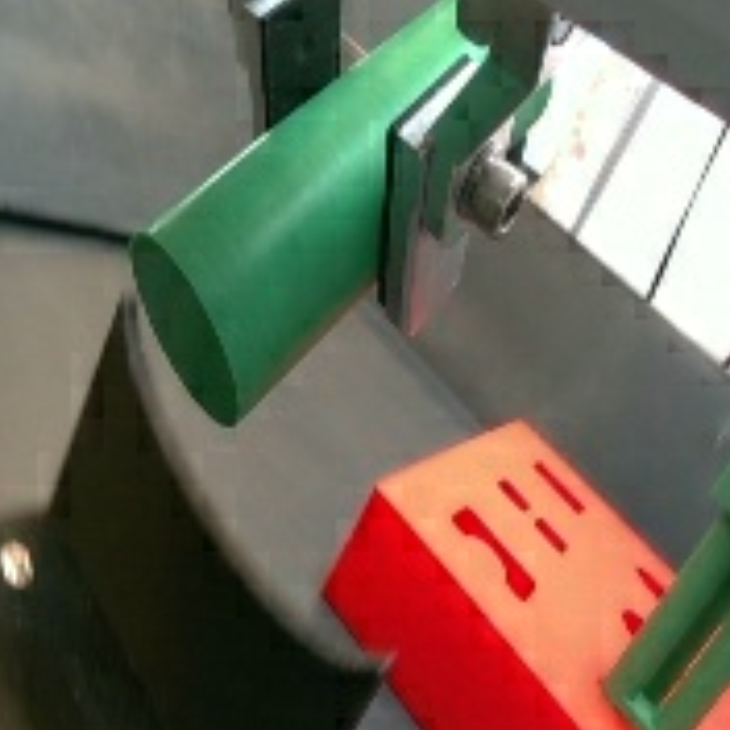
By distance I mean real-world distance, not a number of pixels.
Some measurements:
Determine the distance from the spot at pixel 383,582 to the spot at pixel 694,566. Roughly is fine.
122 millimeters.
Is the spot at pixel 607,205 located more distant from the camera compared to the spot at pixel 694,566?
Yes.
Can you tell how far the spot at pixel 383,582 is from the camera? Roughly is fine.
280 millimeters.
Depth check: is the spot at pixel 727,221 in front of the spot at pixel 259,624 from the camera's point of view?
No.
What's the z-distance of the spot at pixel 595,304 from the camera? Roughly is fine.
557 millimeters.
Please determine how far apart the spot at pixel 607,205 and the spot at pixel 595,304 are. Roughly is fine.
100 millimeters.
